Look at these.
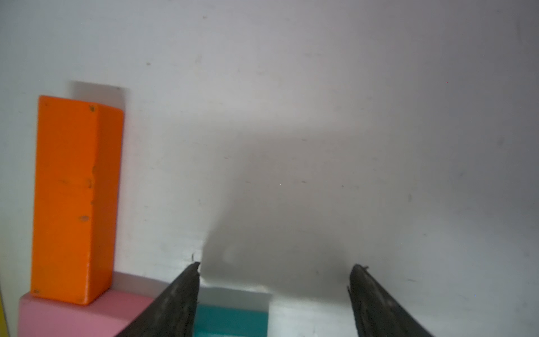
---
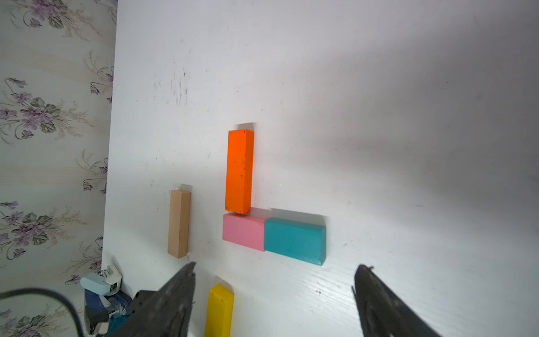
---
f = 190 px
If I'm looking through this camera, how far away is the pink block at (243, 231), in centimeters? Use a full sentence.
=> The camera is separated from the pink block at (243, 231) by 19.9 centimetres.
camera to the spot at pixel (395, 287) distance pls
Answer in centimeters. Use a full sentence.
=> The spot at pixel (395, 287) has a depth from the camera of 14.1 centimetres.
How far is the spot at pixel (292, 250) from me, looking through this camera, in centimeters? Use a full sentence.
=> The range from the camera to the spot at pixel (292, 250) is 17.0 centimetres.
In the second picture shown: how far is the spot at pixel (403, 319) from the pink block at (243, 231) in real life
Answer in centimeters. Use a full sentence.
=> In the real scene, the pink block at (243, 231) and the spot at pixel (403, 319) are separated by 15.4 centimetres, point to point.
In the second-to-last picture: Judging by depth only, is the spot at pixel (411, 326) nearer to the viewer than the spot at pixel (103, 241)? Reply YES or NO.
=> YES
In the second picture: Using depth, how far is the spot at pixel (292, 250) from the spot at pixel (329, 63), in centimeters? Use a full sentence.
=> The actual distance between the spot at pixel (292, 250) and the spot at pixel (329, 63) is close to 16.0 centimetres.
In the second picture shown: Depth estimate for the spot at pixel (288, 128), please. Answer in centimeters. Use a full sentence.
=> The z-distance from the camera to the spot at pixel (288, 128) is 18.9 centimetres.
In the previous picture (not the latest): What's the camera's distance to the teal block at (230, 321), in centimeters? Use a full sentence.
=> Looking through the camera, the teal block at (230, 321) is about 9.2 centimetres away.
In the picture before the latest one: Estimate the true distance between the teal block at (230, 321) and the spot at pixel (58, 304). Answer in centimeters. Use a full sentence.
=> From the teal block at (230, 321) to the spot at pixel (58, 304) it is 7.8 centimetres.
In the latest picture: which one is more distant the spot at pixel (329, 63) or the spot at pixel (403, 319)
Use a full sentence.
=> Between the spot at pixel (329, 63) and the spot at pixel (403, 319), the one lying at greater depth is the spot at pixel (329, 63).
